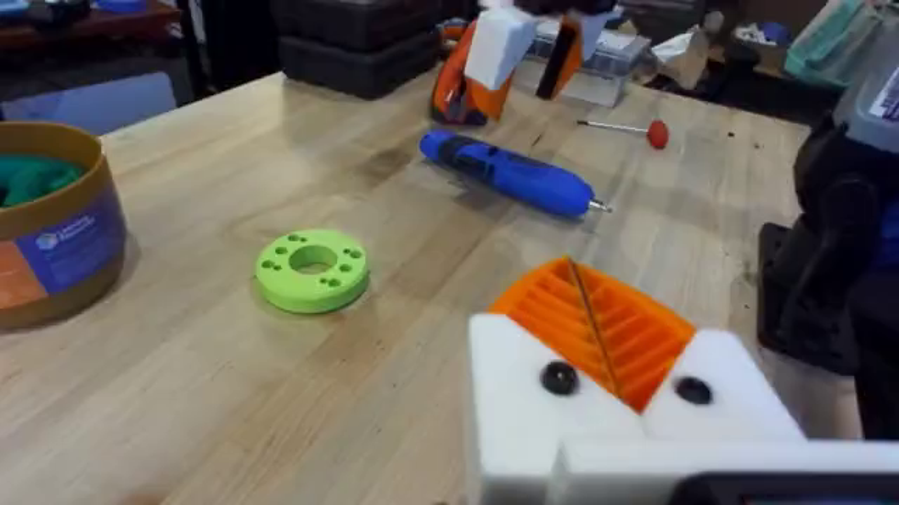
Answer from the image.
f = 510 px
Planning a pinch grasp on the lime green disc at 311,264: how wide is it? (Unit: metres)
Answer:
Roughly 0.085 m.
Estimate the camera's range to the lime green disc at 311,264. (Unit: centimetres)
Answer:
Roughly 43.4 cm.
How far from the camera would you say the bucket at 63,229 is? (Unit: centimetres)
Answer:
Roughly 33.0 cm.
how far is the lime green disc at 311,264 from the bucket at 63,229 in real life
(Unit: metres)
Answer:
Roughly 0.170 m.
